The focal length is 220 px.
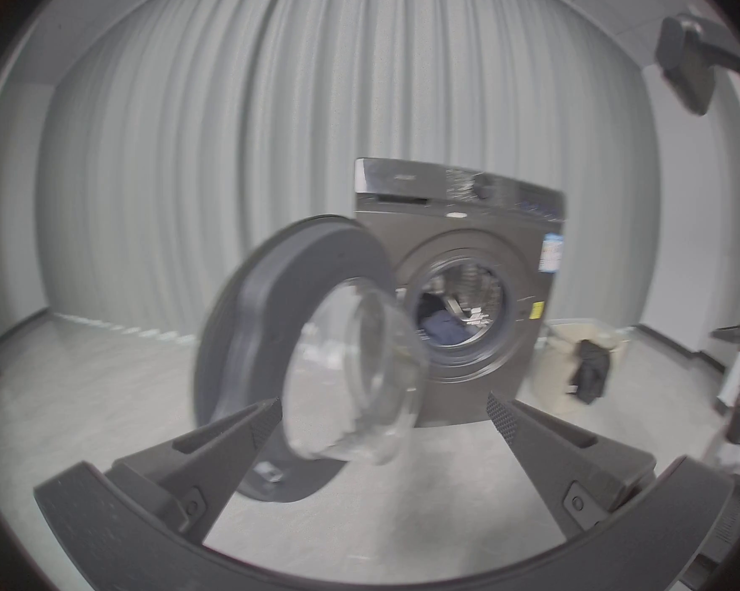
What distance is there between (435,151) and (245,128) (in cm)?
91.5

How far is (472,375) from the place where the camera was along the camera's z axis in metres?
0.622

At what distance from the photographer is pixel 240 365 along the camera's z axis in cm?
16.5

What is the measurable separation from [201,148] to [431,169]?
44.86 inches

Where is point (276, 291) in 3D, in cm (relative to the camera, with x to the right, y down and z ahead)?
(-8.1, -0.3, 18.1)

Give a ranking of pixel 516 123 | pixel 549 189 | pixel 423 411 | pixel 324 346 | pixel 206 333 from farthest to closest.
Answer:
pixel 516 123
pixel 423 411
pixel 549 189
pixel 324 346
pixel 206 333

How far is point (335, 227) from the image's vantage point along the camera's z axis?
247 millimetres

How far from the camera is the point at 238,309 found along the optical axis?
0.170 metres

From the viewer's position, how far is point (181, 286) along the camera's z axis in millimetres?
1048

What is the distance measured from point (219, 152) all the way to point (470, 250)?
1.172 metres

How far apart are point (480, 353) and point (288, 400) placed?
1.906ft

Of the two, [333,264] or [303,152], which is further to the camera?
[303,152]

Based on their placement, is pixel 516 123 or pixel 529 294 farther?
pixel 516 123

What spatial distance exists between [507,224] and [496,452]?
28.87 inches

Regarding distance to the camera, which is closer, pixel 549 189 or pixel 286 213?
pixel 549 189

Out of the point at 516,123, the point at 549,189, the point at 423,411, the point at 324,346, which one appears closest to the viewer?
the point at 324,346

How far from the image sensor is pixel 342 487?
1.648ft

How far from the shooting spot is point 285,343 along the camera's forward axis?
0.648 ft

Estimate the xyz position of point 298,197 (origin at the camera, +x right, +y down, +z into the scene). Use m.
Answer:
(-0.337, -0.460, 0.942)

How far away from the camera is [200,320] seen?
1115 millimetres

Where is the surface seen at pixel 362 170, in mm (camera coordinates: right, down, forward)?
(-18, -276, 437)

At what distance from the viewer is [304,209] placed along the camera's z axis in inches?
37.86

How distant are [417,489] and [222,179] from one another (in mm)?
1444
